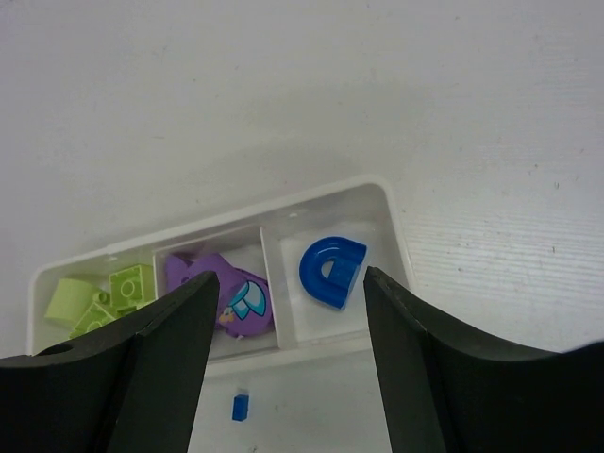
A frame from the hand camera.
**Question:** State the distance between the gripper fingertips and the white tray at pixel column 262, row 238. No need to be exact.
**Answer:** About 11 cm.

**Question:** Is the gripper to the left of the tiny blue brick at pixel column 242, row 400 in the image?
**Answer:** no

